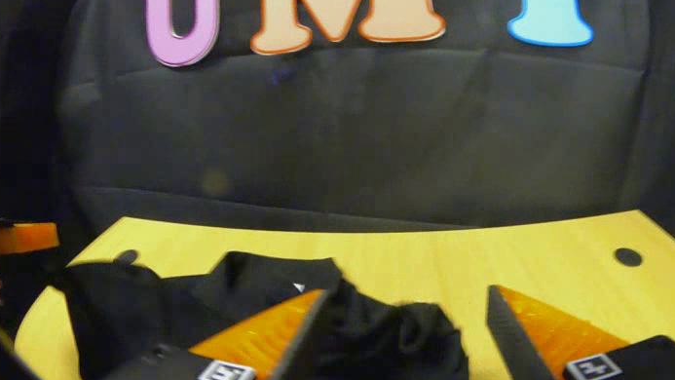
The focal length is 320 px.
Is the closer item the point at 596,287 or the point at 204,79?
the point at 596,287

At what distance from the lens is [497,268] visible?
1.257ft

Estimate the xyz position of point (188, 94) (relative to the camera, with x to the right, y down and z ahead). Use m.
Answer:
(-0.355, -0.243, 0.658)

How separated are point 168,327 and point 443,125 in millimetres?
560

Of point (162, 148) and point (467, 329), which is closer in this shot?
point (467, 329)

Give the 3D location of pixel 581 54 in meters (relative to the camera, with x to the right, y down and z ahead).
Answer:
(0.410, -0.277, 0.394)

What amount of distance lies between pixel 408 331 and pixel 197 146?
643 millimetres

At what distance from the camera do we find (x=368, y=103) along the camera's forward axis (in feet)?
1.84

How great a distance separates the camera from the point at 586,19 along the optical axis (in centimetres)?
36.2

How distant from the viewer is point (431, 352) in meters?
0.27

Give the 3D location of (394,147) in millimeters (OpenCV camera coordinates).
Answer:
(105, -90, 580)

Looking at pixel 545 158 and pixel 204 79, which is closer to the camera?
pixel 545 158

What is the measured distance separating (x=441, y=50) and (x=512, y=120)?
188 millimetres

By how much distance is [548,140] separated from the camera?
478 millimetres

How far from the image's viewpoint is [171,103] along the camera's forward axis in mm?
675

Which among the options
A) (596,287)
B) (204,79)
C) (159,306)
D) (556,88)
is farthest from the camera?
(204,79)

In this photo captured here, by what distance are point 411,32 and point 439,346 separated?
0.53m

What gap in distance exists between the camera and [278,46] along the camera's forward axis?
0.56 metres

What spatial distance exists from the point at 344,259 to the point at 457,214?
0.27 m

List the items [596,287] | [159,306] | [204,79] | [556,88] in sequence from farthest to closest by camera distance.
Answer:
[204,79] → [556,88] → [159,306] → [596,287]

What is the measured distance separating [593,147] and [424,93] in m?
0.34

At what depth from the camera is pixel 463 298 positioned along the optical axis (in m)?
0.35

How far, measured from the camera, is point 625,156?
16.86 inches
